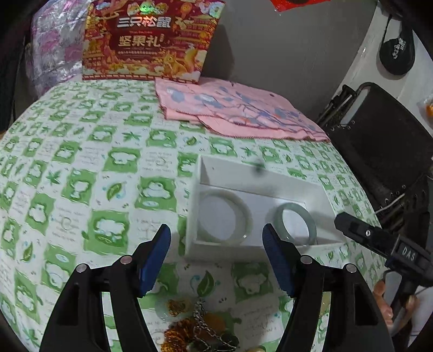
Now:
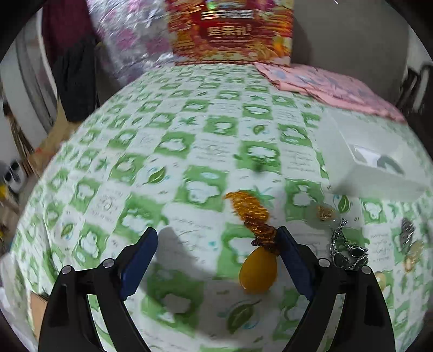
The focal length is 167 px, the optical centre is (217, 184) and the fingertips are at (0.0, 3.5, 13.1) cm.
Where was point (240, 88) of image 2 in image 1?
[119, 121]
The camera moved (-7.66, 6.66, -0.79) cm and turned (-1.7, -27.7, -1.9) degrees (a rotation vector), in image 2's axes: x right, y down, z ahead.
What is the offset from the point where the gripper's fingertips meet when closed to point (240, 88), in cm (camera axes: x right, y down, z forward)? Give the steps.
Match in image 1: (119, 121)
Lens distortion: too large to triangulate
Depth by eye ≈ 27.5 cm
Right of the camera ≈ 4.2 cm
Down from the camera ≈ -18.0 cm
From the fingertips = (right, down, depth) - fingertips = (4.2, -18.0, 27.5) - (0.0, 3.5, 13.1) = (4.2, -21.5, 14.4) cm
Between the fingers? no
